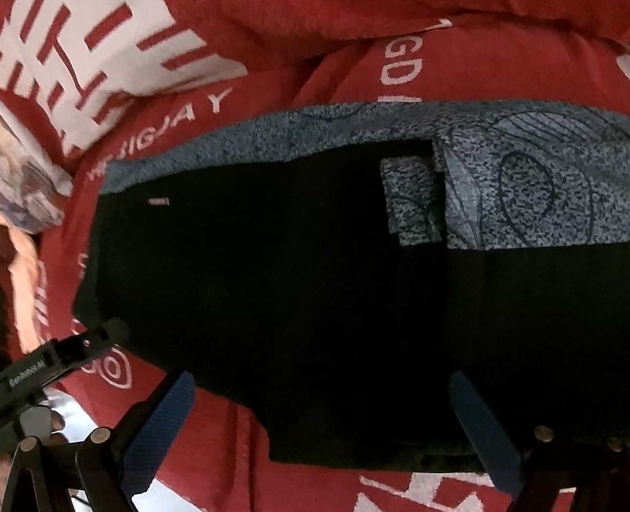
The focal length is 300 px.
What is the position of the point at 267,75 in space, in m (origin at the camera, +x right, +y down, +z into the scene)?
(-0.045, -0.173, 0.250)

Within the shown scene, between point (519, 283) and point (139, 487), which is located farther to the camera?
point (519, 283)

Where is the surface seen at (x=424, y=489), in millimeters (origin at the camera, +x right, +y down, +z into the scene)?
(59, 125, 119)

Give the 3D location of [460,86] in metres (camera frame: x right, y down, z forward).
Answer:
(0.094, -0.114, 0.160)

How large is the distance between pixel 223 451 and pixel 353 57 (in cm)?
33.8

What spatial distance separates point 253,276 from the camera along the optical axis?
0.18 metres

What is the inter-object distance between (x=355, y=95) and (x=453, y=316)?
0.559 ft

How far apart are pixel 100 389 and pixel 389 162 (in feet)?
1.28

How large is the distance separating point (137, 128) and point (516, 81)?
1.302ft

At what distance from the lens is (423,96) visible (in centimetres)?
17.2

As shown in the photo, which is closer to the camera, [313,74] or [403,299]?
[403,299]

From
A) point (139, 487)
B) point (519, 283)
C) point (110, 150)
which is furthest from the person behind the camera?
point (110, 150)

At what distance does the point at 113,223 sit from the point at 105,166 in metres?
0.15

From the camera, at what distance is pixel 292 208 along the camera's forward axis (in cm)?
17.5

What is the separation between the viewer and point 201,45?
194 mm

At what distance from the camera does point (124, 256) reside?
0.24m

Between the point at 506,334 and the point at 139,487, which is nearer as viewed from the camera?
the point at 139,487

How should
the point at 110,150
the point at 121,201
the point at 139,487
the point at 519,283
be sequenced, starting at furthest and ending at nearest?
the point at 110,150 > the point at 121,201 > the point at 519,283 > the point at 139,487

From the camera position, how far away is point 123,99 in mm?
273

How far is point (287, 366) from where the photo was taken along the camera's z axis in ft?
0.49

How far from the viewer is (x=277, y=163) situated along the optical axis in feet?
0.64

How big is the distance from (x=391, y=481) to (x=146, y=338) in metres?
0.20

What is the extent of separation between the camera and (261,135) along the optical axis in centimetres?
19.6
